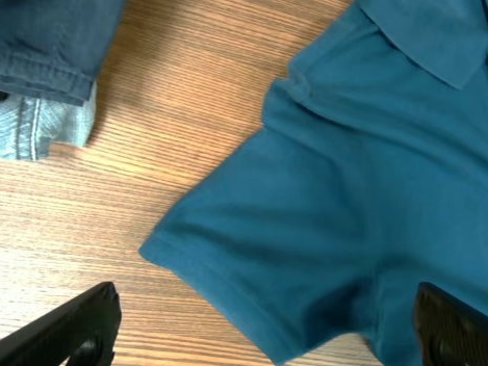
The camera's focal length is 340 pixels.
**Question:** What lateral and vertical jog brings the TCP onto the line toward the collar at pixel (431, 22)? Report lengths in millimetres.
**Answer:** Right by 130 millimetres, up by 67 millimetres

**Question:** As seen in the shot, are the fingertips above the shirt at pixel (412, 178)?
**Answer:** No

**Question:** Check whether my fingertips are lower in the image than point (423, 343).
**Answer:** No

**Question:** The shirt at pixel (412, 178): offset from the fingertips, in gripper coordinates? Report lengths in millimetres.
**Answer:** Right by 125 millimetres, down by 56 millimetres, forward by 193 millimetres

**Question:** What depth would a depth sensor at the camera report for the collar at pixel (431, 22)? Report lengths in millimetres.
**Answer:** 267 millimetres

